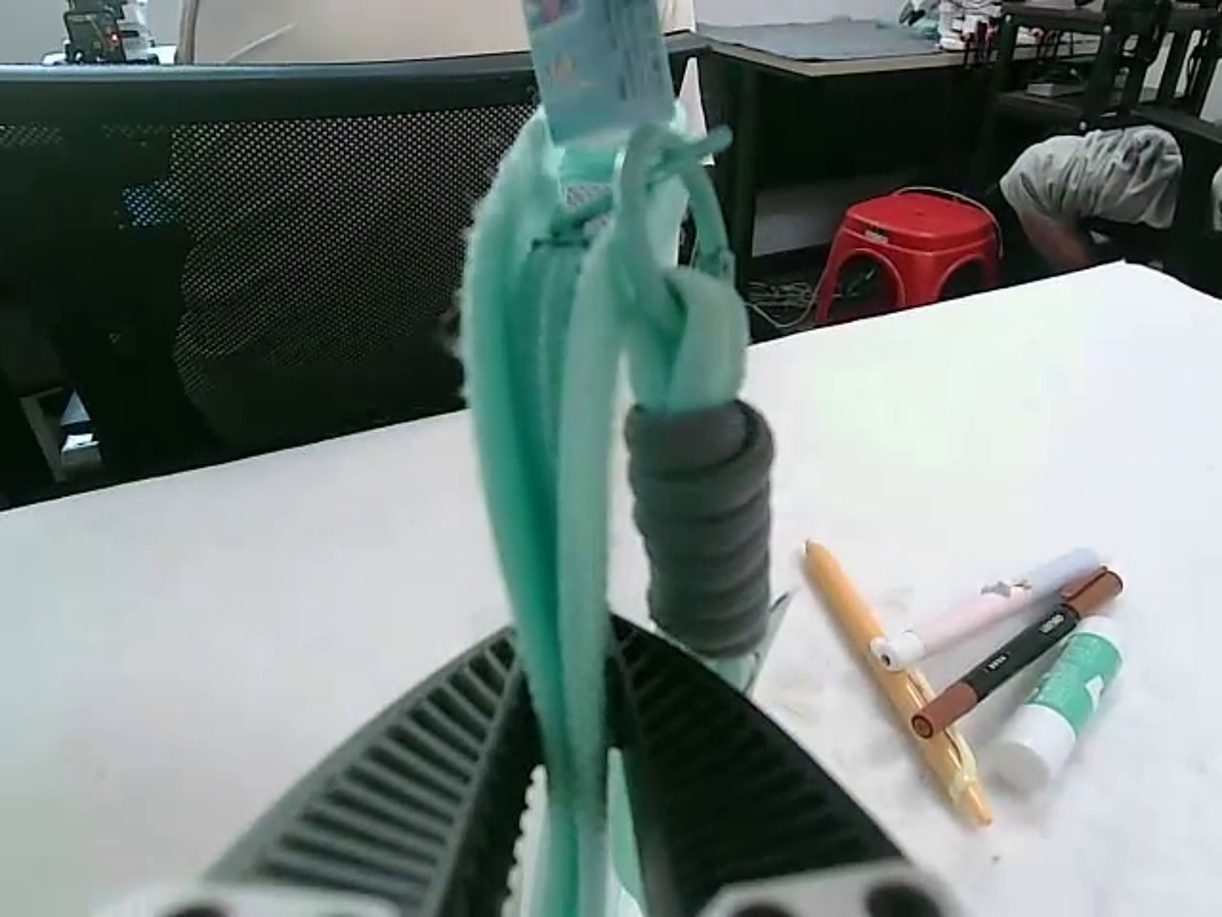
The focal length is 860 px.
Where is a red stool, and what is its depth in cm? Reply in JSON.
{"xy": [923, 237], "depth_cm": 178.1}
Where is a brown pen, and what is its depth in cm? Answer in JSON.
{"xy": [1083, 597], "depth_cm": 34.1}
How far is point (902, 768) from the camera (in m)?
0.291
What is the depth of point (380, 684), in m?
0.328
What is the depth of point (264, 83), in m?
0.456
